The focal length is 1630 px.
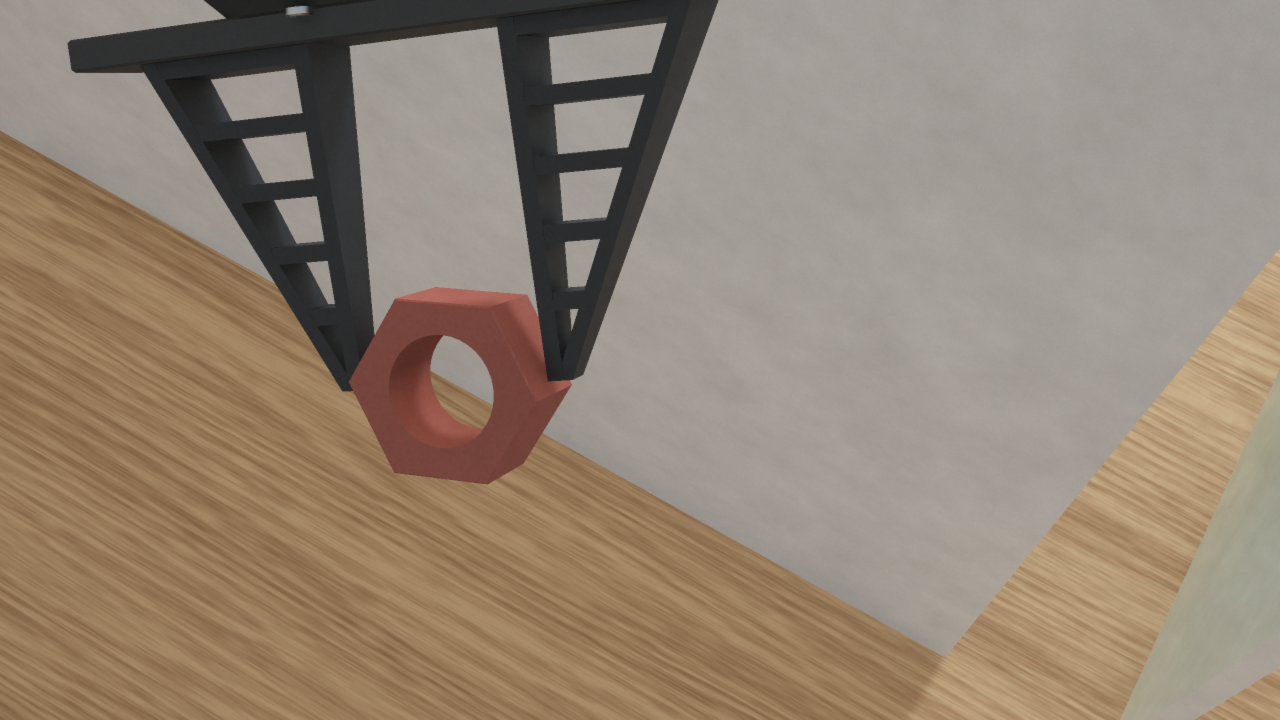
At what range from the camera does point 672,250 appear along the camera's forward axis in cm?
104.2

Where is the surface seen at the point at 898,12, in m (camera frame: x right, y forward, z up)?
(0.116, 0.730, 0.155)

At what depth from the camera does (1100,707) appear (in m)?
1.393

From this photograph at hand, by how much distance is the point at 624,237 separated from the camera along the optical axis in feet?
0.930

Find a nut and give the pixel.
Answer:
[414,403]

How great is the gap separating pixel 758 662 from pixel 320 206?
1153 millimetres

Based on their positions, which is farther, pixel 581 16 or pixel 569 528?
pixel 569 528

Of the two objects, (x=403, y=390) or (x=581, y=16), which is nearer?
(x=581, y=16)

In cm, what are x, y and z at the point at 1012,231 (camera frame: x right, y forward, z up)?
(18.8, 82.4, 6.5)

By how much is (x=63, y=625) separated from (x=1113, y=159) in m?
1.018

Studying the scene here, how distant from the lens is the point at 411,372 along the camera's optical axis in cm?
30.2

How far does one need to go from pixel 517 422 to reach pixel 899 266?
25.52 inches

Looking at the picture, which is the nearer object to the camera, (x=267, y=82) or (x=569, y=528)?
(x=267, y=82)

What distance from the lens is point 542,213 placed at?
28.3cm

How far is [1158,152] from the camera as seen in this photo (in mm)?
715

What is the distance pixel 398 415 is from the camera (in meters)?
0.295

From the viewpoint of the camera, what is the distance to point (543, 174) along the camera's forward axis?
0.921ft

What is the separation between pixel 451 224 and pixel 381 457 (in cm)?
34.3
